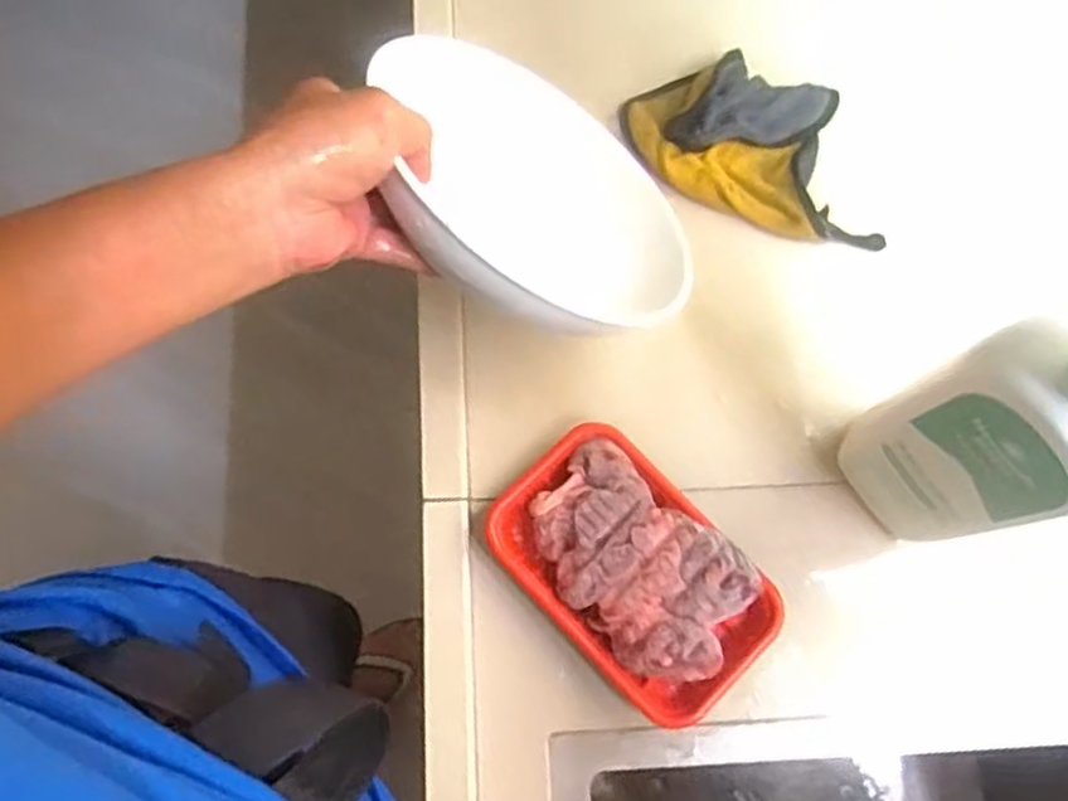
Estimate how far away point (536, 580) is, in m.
0.507
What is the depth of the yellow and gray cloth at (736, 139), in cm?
62.1
